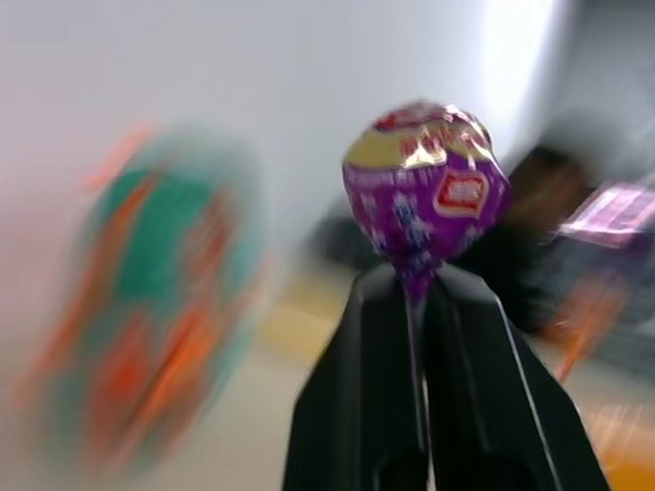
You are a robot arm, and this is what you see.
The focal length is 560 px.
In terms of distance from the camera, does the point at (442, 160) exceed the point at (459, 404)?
yes
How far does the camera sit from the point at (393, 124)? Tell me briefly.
9.6 centimeters.
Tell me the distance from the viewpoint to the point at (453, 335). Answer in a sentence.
Its depth is about 7.3 centimeters.
